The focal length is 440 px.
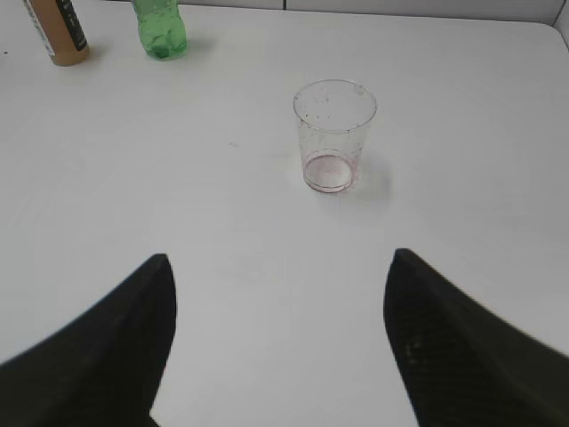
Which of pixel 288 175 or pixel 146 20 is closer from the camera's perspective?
pixel 288 175

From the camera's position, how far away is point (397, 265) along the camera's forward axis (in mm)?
112

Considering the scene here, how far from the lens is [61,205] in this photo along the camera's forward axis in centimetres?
43.1

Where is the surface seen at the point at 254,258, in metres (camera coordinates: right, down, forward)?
(-0.028, 0.055, 0.390)

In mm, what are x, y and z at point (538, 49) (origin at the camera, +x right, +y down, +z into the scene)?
(325, -191, 568)

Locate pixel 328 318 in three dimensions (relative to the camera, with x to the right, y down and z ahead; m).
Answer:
(0.034, 0.098, 0.355)

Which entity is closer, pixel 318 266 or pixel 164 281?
pixel 164 281

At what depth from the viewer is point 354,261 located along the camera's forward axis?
1.266 feet

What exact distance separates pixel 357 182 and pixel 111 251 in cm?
24.3

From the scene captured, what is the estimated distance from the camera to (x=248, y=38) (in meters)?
0.60

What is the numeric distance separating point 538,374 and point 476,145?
440mm

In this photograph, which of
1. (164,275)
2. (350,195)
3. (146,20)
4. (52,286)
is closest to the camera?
(164,275)

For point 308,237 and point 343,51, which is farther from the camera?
point 343,51

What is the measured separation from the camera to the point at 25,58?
1.916 ft

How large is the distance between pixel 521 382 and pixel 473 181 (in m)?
0.41

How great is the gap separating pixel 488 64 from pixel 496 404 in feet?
1.86

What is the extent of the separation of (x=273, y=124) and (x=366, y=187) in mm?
133

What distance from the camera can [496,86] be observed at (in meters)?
0.53

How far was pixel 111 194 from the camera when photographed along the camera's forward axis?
438mm

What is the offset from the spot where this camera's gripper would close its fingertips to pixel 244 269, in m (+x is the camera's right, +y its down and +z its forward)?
(-0.036, 0.039, 0.263)

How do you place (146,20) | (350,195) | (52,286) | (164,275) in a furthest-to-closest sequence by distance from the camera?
(146,20) → (350,195) → (52,286) → (164,275)

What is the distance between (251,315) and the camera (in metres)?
0.36

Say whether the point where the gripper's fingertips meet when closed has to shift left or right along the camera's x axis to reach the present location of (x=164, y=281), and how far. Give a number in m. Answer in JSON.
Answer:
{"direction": "left", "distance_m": 0.029}

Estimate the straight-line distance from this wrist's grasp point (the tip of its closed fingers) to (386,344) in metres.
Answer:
0.25

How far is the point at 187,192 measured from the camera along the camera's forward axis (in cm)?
43.8

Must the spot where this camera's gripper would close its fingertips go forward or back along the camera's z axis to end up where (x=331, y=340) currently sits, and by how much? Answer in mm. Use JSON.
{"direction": "forward", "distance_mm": 223}
